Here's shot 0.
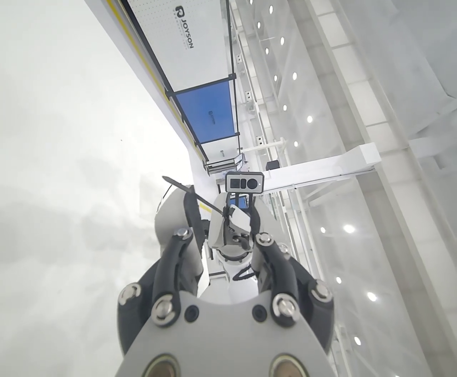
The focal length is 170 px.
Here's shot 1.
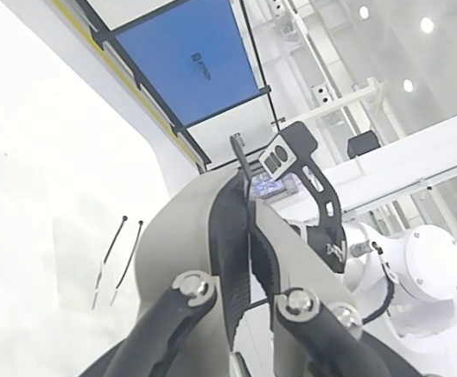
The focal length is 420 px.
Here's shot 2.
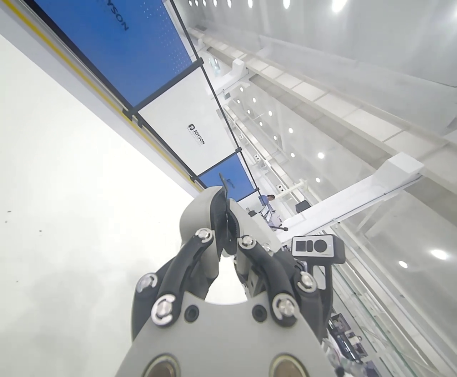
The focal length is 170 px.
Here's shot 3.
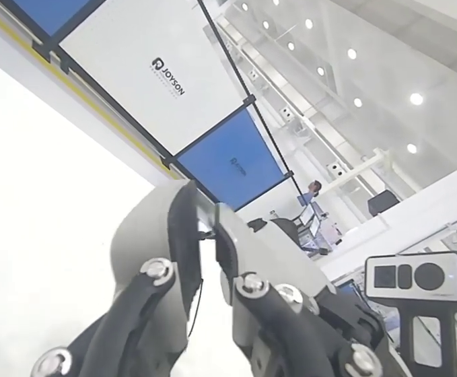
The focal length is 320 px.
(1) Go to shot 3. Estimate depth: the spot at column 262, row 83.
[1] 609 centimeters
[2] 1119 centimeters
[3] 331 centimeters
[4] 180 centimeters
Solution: 1
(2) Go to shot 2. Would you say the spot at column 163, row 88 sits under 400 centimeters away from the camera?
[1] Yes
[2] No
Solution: 1
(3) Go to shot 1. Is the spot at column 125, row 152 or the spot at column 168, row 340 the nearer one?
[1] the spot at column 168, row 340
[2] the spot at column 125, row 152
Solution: 1
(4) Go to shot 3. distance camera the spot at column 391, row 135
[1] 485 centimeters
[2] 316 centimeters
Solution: 1
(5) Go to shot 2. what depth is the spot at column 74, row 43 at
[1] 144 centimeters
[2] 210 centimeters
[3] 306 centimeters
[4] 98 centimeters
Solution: 1
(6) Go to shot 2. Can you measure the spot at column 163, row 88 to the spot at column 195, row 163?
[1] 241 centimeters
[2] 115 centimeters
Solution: 2
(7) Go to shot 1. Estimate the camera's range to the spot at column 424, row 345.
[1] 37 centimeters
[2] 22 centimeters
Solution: 1
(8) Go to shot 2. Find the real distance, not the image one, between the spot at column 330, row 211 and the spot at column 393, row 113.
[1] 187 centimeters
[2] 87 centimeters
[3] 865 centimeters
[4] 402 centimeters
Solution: 1
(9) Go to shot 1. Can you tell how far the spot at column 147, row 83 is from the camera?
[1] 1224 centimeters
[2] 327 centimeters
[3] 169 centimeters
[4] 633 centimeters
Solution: 2
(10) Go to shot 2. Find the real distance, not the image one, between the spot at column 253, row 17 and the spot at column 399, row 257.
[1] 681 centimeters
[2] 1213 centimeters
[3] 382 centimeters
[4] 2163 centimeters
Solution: 1
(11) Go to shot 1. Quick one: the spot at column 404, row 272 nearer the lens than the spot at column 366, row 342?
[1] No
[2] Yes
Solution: 1
